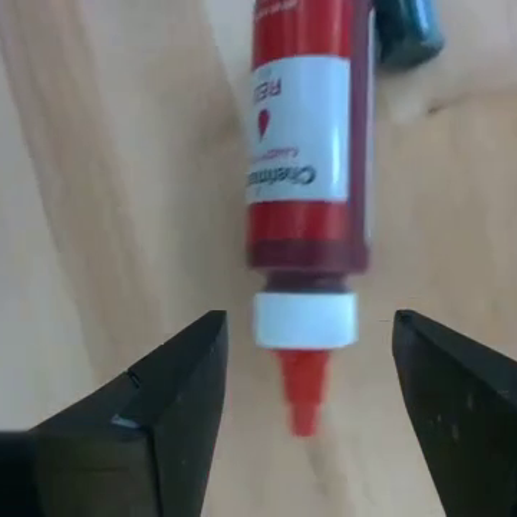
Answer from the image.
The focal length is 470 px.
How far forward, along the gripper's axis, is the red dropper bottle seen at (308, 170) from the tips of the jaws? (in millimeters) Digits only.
19
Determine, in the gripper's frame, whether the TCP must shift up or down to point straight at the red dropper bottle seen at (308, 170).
up
